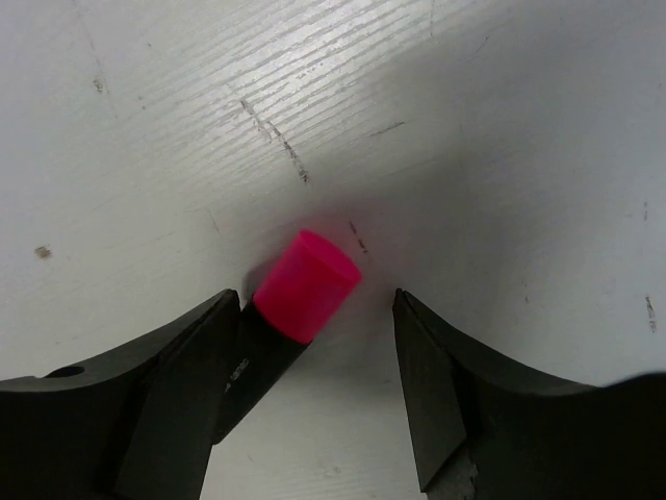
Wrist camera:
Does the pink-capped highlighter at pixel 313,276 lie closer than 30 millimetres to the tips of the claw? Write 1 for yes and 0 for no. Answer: 1
